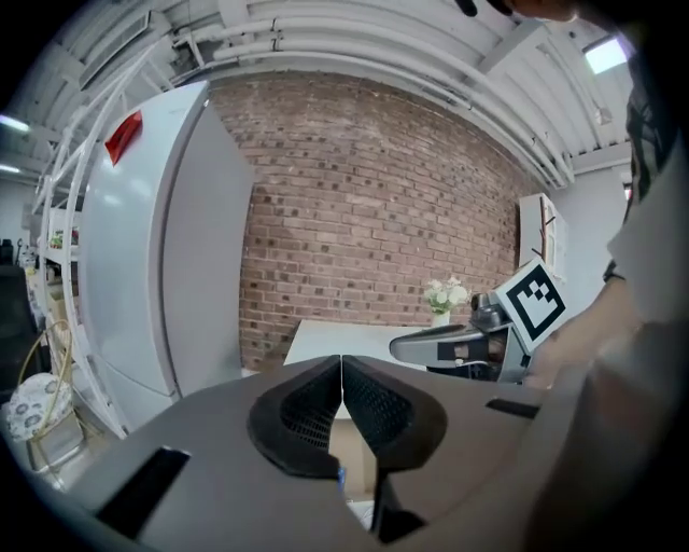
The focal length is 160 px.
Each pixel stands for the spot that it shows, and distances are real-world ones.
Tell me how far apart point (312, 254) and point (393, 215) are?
52.5 cm

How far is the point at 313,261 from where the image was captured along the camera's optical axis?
2.846 feet

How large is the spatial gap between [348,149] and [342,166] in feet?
0.430

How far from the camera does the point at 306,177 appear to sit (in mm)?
819

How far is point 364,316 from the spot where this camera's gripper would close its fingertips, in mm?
850

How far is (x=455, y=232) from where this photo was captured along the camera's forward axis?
95.8cm

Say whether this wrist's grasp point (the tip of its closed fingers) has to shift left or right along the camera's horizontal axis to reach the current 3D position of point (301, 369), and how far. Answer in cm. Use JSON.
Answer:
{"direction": "left", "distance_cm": 2.9}

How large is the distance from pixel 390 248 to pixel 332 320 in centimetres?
53.7

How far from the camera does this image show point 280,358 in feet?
2.932

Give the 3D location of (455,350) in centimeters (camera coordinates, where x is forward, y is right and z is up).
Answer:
(13.4, 11.5, -7.5)

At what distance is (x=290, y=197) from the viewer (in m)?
0.821

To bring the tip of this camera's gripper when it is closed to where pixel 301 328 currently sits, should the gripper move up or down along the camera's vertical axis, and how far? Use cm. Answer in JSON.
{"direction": "down", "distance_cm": 20.7}

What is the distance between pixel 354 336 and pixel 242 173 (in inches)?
36.42

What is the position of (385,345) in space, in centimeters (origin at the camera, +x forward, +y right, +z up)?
(69.1, 20.7, -31.8)

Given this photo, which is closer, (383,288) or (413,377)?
(413,377)

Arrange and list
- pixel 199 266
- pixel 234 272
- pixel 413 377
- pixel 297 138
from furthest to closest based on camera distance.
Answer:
pixel 297 138 → pixel 234 272 → pixel 199 266 → pixel 413 377

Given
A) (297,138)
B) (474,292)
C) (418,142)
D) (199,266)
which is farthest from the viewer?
(474,292)

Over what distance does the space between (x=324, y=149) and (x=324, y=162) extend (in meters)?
0.092

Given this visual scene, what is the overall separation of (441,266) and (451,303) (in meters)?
0.534

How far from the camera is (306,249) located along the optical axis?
2.813ft

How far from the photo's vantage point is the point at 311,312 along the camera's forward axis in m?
0.891

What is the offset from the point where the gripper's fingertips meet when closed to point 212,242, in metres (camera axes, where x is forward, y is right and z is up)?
(0.380, -0.469, 0.176)

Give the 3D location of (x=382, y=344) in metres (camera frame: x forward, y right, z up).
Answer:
(0.706, 0.195, -0.318)

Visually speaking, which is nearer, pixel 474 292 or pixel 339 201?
pixel 339 201

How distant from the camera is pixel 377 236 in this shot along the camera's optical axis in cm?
89.7

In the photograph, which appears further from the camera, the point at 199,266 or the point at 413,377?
the point at 199,266

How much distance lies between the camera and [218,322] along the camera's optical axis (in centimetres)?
57.1
